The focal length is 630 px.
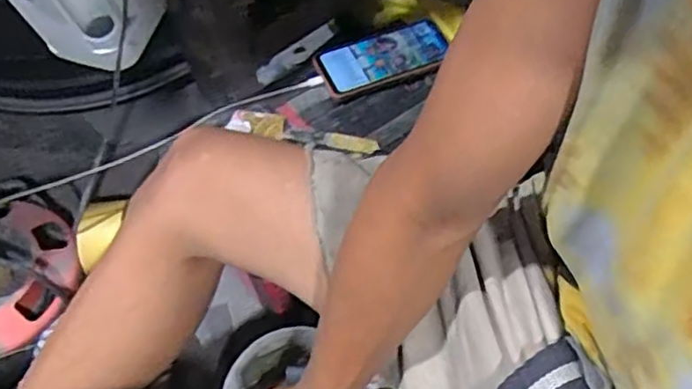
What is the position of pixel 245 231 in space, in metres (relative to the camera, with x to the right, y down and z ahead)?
(-0.083, 0.031, 0.532)

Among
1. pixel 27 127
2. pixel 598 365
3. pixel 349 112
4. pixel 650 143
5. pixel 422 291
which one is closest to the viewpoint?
pixel 650 143

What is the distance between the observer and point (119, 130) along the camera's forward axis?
0.940 metres

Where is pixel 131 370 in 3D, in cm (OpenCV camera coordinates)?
(-18.9, 15.7, 57.4)

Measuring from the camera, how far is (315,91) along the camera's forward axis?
73.1cm

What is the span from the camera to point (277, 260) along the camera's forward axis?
535 mm

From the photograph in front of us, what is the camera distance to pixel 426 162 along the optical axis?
35.5cm

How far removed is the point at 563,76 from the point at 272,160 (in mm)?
308

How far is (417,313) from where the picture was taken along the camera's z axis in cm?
44.6

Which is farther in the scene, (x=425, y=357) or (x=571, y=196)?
(x=425, y=357)

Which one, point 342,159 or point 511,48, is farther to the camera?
point 342,159

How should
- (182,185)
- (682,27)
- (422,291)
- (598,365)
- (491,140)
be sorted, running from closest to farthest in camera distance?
1. (682,27)
2. (491,140)
3. (598,365)
4. (422,291)
5. (182,185)

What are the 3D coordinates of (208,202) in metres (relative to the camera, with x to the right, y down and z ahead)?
(-0.113, 0.007, 0.533)

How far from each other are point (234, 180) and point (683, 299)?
366mm

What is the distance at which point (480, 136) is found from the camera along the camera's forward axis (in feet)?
1.066

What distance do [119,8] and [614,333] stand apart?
502 mm

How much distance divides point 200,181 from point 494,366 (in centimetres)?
28.2

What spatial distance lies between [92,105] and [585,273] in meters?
0.789

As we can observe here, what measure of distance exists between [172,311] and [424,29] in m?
0.441

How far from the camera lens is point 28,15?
1.910 ft

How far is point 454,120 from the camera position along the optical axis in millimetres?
331

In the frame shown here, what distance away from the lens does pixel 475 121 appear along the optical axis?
0.321 metres

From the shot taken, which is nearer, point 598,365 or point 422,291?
point 598,365
